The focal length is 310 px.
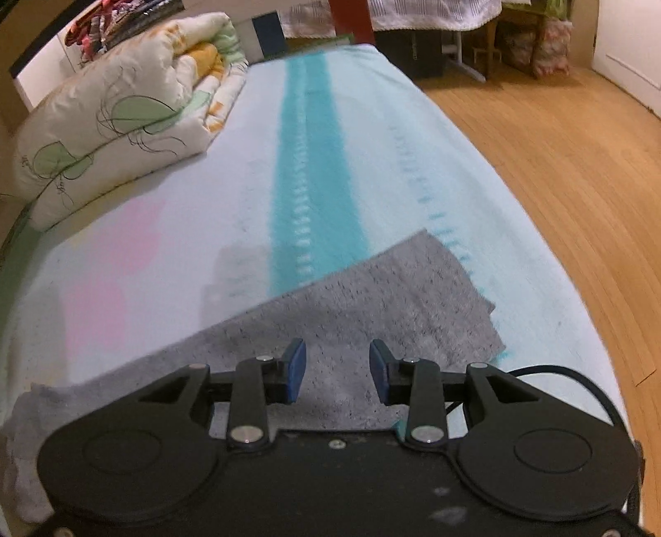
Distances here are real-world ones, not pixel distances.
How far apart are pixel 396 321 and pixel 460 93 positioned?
1364 millimetres

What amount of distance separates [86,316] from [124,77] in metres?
0.416

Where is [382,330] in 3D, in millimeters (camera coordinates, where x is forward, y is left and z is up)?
(240, -34, -43)

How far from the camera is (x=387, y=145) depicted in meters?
0.396

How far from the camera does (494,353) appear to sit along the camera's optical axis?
0.213 meters

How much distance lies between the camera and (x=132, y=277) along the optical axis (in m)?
0.349

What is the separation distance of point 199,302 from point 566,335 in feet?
1.179

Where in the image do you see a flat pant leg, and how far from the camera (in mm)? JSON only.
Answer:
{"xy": [397, 298], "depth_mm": 255}

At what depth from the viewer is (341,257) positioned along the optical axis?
30.0 centimetres

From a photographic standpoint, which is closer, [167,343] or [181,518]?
[181,518]

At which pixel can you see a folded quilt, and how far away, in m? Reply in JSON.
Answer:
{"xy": [124, 120], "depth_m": 0.427}

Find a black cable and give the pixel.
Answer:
[578,380]

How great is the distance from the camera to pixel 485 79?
4.054ft

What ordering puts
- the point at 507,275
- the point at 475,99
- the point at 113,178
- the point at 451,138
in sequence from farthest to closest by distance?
the point at 475,99, the point at 113,178, the point at 451,138, the point at 507,275

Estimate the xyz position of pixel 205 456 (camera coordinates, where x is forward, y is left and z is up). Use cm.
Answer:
(4.7, 2.5, -3.4)

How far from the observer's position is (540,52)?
109.6cm

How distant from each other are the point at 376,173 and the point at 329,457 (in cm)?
35.5

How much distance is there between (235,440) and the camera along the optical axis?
5.3 cm

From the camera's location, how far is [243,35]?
2.257 feet

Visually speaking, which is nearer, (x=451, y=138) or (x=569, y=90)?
(x=451, y=138)
